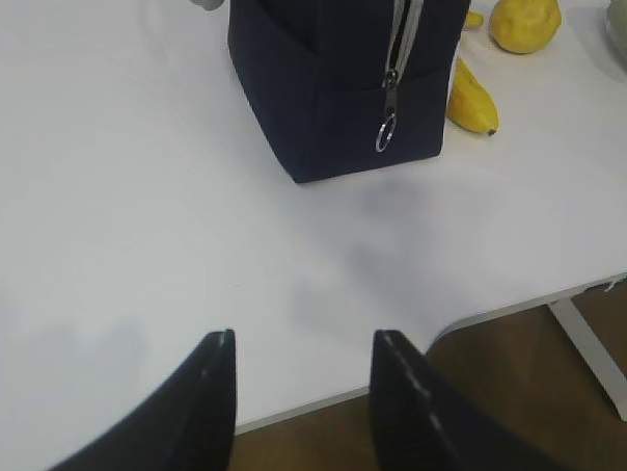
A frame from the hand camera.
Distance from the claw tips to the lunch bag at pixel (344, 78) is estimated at 28.0cm.
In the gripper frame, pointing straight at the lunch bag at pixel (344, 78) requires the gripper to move up.
